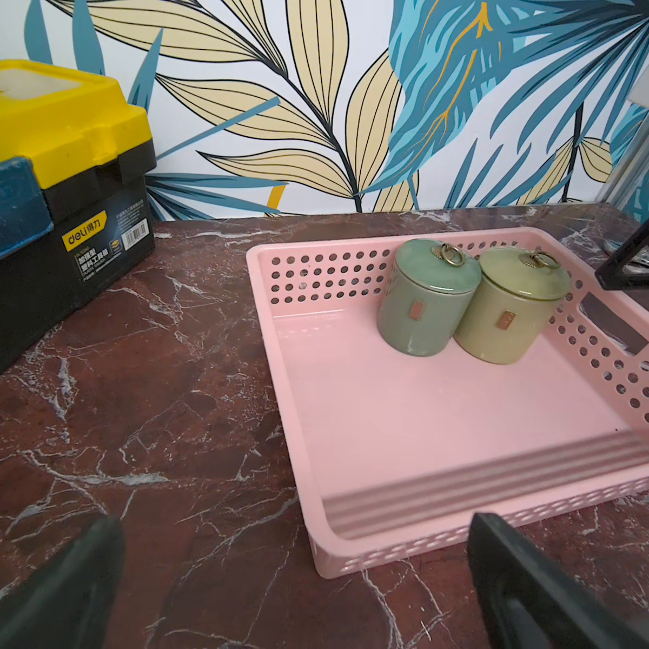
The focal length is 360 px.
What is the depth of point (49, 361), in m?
0.341
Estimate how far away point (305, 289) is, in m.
0.387
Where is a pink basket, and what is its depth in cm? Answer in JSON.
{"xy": [423, 440], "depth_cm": 31.0}
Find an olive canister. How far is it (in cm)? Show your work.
Position in the image: (434, 280)
Opposite edges: (411, 355), (445, 243)
Span in the image = √((445 − 411)² + (355 − 243)²) = 117 px
Real span ≈ 10.7 cm
Distance from the camera = focal length × real span ÷ span in the image = 360 × 10.7 ÷ 117 = 32.9 cm
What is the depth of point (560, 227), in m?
0.609
